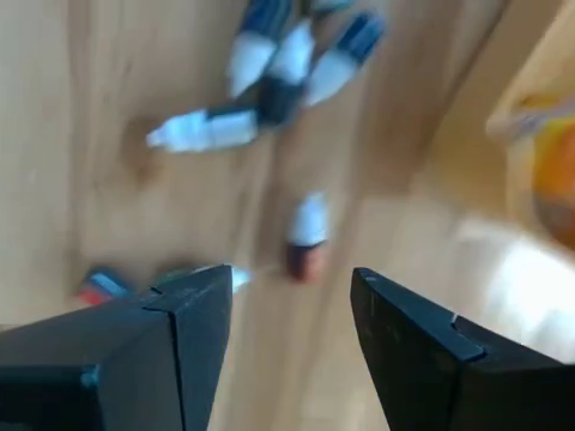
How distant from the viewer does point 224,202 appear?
0.20 meters

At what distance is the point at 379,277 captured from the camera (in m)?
0.10

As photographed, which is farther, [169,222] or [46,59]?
[169,222]

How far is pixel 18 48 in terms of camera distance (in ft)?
0.52

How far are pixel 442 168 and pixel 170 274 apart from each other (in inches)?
6.22

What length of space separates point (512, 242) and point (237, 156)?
0.20 meters

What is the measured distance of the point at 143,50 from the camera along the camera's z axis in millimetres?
172

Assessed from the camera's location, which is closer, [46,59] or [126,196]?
[46,59]

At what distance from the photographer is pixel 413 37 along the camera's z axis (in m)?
0.21

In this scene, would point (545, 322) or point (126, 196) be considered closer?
point (126, 196)

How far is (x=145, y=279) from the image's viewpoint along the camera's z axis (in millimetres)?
204

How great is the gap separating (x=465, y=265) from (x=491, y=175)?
10.7 cm

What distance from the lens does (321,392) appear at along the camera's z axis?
0.866 ft

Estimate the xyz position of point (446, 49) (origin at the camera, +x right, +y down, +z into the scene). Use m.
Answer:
(0.085, -0.089, 0.216)

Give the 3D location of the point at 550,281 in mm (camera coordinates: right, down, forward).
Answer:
(190, 48, 295)

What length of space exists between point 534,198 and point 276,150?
0.386 feet

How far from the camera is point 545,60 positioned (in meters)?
0.23

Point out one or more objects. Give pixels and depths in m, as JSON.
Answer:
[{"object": "red bottle", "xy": [307, 249], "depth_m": 0.208}]
